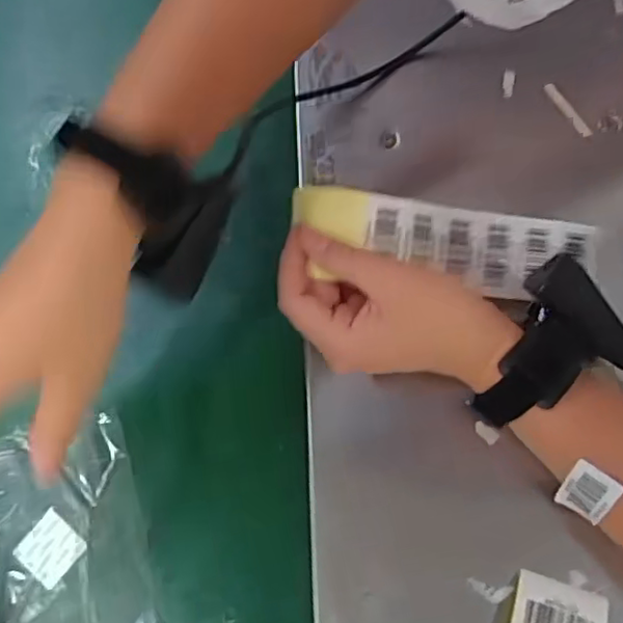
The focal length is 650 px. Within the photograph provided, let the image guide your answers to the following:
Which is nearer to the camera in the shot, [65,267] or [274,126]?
[65,267]

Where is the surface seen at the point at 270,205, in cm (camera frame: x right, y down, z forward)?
(-2.8, -7.4, 45.3)

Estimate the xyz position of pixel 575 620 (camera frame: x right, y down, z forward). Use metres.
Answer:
(0.150, 0.175, 0.372)

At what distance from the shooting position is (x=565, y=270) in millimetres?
370

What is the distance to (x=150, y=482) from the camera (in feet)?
1.388

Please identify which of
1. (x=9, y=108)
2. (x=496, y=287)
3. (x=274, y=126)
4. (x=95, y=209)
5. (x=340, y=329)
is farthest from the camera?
(x=9, y=108)

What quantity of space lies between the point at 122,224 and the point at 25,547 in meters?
0.256

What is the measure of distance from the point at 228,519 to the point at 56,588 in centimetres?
11.7

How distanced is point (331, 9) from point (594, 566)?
0.343 m

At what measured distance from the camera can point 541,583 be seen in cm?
38.2

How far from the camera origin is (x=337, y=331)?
1.151 ft

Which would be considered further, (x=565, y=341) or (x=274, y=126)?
(x=274, y=126)

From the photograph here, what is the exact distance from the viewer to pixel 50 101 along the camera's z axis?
0.509 meters

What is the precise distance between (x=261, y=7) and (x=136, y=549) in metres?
0.328

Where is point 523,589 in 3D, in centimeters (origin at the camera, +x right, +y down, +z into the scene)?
(12.4, 16.2, 38.1)

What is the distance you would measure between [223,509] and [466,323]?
0.201 m

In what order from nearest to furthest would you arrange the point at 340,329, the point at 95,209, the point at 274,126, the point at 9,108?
the point at 95,209 → the point at 340,329 → the point at 274,126 → the point at 9,108

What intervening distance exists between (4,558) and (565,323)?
0.378 meters

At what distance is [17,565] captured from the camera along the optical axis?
424 mm

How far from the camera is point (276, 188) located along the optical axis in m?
0.455

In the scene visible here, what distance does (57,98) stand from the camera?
0.507 meters

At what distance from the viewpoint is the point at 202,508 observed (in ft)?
1.399
